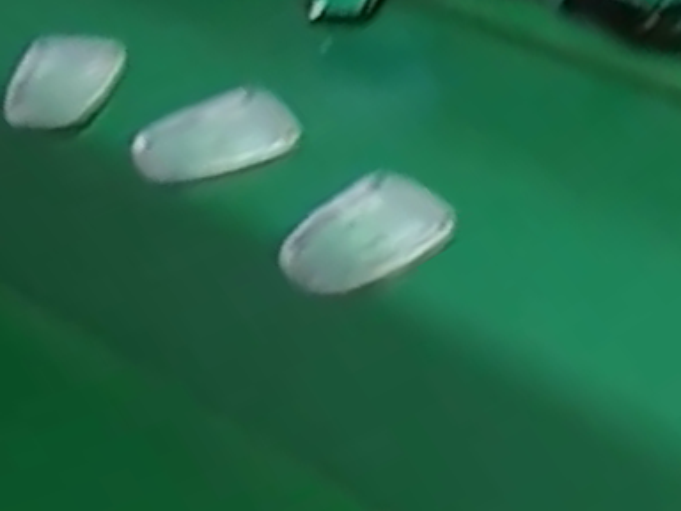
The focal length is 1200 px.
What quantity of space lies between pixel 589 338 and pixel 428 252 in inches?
4.45

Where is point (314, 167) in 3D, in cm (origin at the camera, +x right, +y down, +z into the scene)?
(-1.6, -5.6, 76.1)

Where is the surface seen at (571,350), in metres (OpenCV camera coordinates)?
(0.137, 0.056, 0.710)

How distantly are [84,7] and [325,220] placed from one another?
0.43 m

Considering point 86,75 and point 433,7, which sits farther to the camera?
point 433,7

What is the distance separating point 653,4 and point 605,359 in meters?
0.28

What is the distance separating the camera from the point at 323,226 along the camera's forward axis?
703mm

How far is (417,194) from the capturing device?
2.349 ft

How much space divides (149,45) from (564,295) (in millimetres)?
533

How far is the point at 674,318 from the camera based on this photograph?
725 millimetres

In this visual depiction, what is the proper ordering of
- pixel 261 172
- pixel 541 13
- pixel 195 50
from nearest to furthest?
pixel 261 172 → pixel 541 13 → pixel 195 50

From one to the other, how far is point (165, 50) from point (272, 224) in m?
0.39

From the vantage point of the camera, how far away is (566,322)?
713 millimetres

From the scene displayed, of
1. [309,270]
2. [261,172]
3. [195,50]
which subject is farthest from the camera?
[195,50]

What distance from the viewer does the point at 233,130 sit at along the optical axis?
789mm

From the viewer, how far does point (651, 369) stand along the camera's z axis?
28.34 inches

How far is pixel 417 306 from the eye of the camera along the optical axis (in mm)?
680

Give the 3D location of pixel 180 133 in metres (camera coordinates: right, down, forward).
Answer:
(-0.104, -0.079, 0.781)

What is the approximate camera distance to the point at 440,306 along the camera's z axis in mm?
678

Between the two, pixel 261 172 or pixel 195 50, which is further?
pixel 195 50

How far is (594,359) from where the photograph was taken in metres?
0.71

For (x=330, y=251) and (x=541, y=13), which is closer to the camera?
(x=330, y=251)

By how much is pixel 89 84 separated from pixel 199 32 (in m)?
0.26
